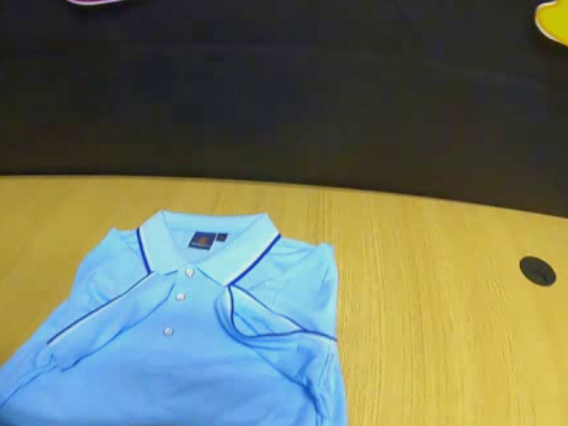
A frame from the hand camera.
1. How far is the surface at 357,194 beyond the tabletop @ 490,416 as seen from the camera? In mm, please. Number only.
296
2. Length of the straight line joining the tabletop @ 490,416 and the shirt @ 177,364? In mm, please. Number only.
283
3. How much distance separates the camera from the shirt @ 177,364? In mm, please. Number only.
329
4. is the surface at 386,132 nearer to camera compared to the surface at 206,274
no
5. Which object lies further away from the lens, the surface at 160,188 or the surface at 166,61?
surface at 160,188
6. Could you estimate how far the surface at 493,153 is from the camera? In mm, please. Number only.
499
